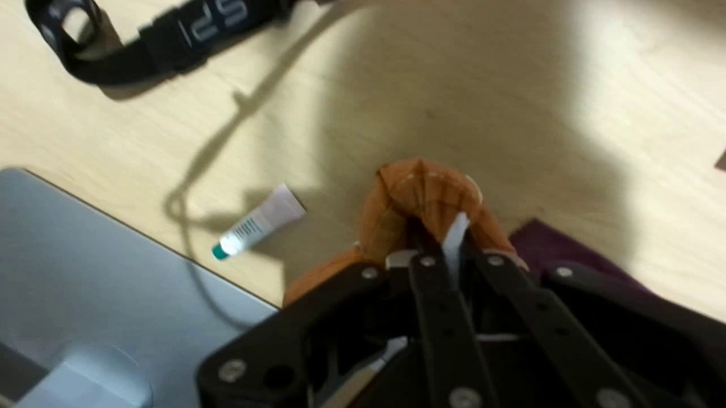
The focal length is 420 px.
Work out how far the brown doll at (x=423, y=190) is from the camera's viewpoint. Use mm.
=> 158 mm
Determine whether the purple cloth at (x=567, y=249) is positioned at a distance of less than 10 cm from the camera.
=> No
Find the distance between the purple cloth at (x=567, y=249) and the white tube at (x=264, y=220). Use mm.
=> 193 mm
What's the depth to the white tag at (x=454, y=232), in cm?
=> 14.7 cm
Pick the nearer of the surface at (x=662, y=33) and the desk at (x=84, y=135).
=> The surface at (x=662, y=33)
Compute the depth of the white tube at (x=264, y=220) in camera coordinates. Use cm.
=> 27.2 cm
